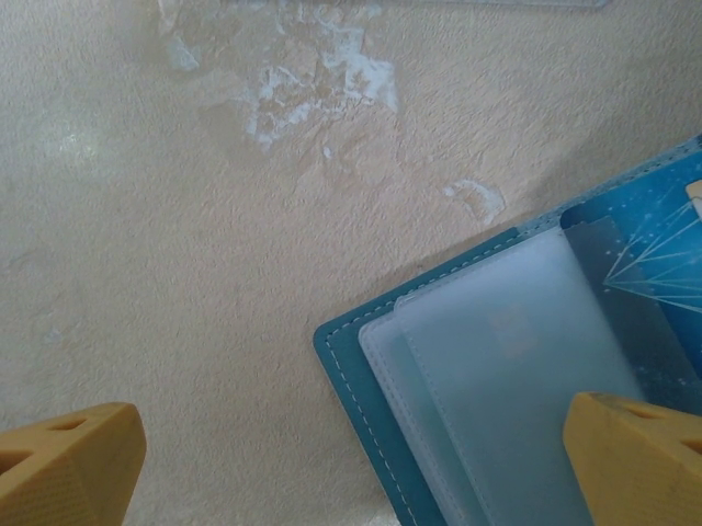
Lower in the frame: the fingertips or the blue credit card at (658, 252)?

The fingertips are lower in the frame.

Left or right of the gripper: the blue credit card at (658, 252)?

Easy: right.

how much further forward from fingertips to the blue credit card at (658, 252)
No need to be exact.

Estimated 2 centimeters.

